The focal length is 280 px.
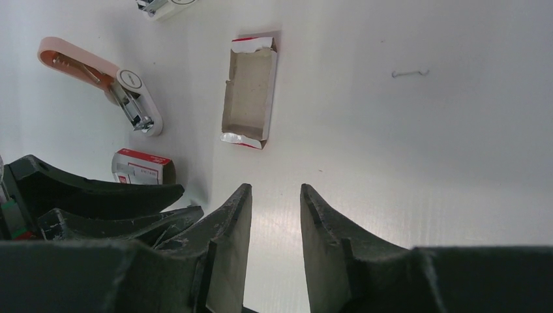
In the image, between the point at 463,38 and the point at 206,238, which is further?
the point at 463,38

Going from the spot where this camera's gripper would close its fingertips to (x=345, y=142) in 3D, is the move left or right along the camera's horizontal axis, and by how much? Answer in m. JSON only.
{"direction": "right", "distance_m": 0.049}

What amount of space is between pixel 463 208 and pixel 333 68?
0.121 metres

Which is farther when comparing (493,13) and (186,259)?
(493,13)

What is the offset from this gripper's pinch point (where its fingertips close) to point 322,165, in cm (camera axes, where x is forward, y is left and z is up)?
(5.6, -3.4, 1.1)

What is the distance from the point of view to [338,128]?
196 millimetres

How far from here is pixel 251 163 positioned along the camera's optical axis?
0.760 feet

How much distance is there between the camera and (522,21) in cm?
14.6

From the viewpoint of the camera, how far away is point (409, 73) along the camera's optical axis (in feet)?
0.566

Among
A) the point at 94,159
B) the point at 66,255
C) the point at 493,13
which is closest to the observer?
the point at 66,255

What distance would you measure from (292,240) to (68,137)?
30.7 cm

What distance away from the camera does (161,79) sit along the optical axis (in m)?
0.262

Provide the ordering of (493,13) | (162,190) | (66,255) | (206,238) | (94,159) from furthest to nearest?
(94,159), (162,190), (493,13), (206,238), (66,255)

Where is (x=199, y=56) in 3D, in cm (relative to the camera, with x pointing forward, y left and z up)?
(23.9, 6.8, 8.6)

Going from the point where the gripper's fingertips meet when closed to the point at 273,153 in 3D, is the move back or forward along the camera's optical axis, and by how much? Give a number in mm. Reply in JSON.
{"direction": "forward", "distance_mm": 72}

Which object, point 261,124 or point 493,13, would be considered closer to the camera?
point 493,13

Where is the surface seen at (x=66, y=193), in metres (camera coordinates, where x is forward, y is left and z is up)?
(0.183, 0.141, -0.024)

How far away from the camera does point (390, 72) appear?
177 millimetres

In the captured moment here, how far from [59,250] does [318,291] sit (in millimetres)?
66

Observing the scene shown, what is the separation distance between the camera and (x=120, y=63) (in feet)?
0.927

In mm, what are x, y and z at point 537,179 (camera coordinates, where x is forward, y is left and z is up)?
(153, -142, -13)

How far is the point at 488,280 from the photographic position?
0.102 ft

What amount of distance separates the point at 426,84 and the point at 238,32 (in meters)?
0.142

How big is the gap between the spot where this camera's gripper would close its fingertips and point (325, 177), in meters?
0.067

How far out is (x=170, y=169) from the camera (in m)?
0.264

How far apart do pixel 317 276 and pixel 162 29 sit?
10.10 inches

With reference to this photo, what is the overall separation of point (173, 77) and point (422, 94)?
20.6 cm
